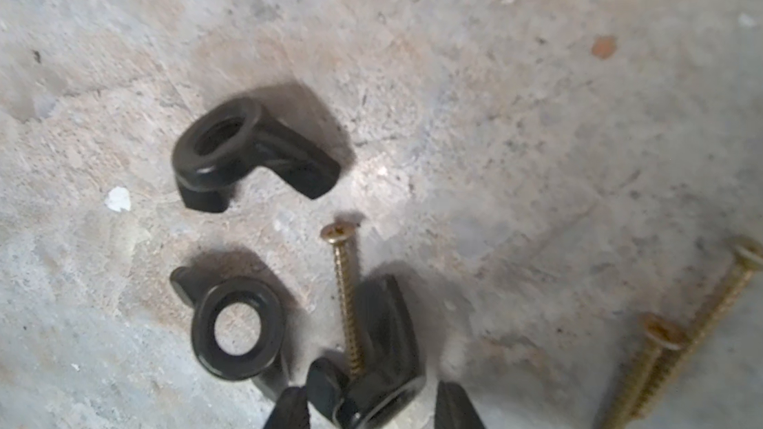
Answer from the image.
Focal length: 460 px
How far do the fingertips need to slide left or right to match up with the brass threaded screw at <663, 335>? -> Right: 5.2 cm
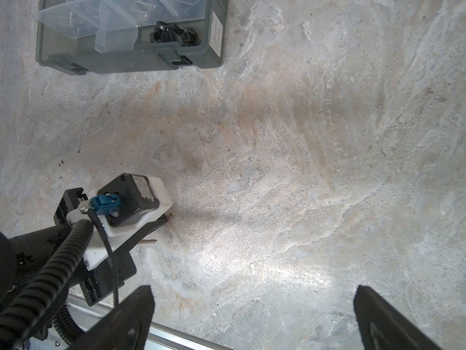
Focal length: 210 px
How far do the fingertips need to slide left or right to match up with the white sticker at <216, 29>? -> Left: 3.8 cm
